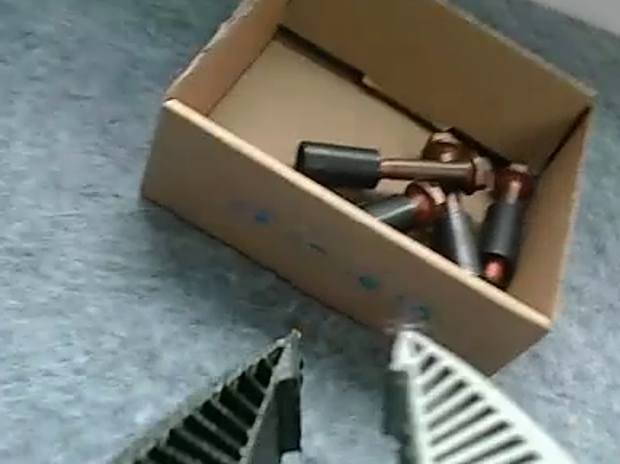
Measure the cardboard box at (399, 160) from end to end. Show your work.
Actual size ≈ 15.6 cm
Endpoints: (207, 47), (565, 259)
Apparent size = √((565 - 207)² + (259 - 47)²) = 416 px
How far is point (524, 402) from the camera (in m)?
0.290
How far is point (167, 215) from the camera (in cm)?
27.5
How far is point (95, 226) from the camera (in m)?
0.261
